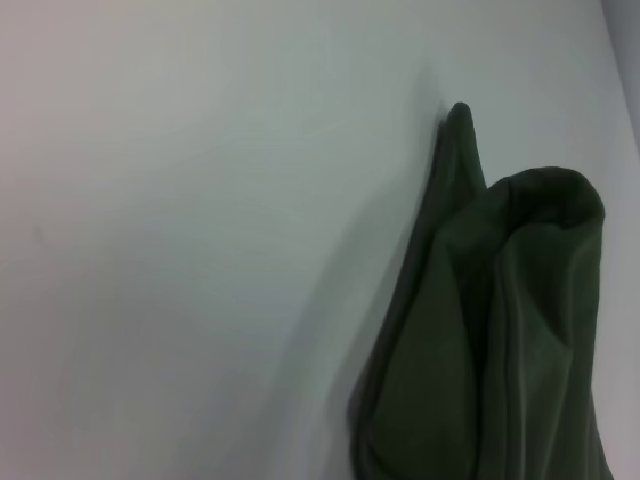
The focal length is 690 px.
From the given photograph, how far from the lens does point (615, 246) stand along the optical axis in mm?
677

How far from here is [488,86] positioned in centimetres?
38.1

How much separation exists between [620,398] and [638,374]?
0.113 metres

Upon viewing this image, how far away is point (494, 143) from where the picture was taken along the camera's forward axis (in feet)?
1.226

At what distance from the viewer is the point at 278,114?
0.197 metres

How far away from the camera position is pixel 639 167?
942 mm

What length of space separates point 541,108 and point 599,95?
28.8cm

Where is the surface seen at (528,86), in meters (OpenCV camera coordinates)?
(0.137, -0.101, 0.463)

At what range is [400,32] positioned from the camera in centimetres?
28.7

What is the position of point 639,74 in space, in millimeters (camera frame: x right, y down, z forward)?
(400, -208, 893)

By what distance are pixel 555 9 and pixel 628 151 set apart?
13.68 inches

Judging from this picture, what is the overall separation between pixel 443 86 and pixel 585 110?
0.380m

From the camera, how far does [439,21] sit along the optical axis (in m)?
0.327

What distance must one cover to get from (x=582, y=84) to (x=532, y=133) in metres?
0.235

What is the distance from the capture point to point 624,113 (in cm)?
89.5

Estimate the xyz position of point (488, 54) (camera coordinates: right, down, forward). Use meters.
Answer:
(0.094, -0.104, 0.392)

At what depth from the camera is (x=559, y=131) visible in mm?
528

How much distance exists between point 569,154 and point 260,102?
16.36 inches
